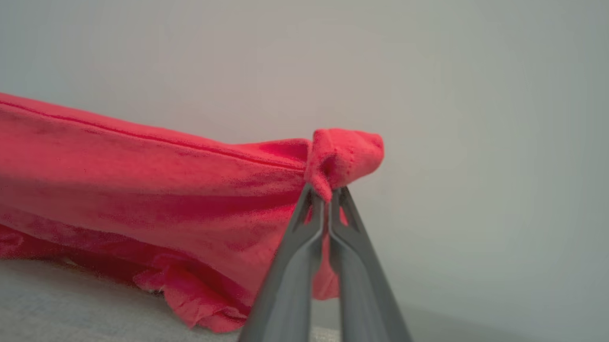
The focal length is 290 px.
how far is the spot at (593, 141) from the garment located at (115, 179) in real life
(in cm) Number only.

34.9

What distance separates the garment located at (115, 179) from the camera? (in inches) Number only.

6.3

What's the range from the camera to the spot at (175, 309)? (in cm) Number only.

23.1

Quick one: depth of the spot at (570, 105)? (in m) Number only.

0.213

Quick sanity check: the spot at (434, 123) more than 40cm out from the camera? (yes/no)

no

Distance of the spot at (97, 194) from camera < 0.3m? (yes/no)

yes

